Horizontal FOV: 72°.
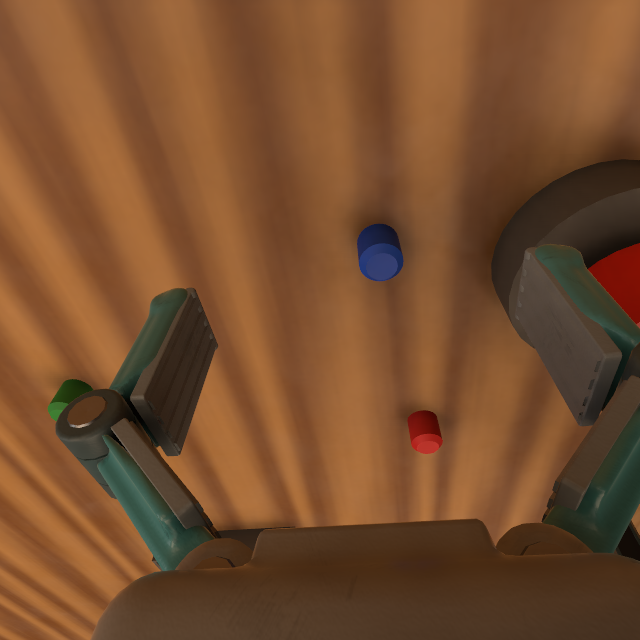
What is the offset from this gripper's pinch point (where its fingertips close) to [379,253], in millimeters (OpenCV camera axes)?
(14, -22, 54)

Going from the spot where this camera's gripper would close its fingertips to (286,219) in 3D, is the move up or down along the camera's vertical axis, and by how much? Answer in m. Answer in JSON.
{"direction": "up", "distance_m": 0.041}

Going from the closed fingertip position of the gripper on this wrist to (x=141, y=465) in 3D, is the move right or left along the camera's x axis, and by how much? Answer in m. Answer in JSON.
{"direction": "left", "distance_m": 0.046}

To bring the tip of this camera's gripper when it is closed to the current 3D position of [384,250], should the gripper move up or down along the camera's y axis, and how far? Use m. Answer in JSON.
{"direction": "up", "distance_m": 0.024}

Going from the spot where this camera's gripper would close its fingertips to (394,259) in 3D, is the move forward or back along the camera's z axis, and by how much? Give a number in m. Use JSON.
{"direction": "forward", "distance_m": 0.056}

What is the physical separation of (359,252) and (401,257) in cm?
1.9

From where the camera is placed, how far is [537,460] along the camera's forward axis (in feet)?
1.06

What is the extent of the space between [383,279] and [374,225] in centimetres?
2.7

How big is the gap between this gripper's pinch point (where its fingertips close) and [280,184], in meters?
0.08

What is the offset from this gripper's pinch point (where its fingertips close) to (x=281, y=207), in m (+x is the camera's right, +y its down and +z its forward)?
(-0.029, -0.045, 0.065)

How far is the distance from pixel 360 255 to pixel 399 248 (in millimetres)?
18

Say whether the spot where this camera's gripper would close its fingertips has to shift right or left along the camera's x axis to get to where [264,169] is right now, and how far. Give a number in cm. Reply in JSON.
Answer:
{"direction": "left", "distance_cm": 3.6}

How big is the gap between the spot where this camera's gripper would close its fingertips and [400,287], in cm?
9.8

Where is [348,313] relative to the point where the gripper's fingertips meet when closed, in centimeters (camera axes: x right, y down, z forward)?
(0.4, 0.3, 10.4)

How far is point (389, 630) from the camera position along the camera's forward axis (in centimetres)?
4.7

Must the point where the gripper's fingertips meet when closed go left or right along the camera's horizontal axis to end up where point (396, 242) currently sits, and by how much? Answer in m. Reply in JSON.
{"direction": "right", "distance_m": 0.023}

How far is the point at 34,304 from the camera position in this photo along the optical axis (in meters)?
0.24

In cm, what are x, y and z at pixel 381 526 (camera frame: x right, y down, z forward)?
(0.9, 2.9, 6.0)

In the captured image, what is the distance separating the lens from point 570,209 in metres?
0.17

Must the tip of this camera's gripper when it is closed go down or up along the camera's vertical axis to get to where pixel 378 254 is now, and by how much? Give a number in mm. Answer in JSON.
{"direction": "up", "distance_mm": 22}
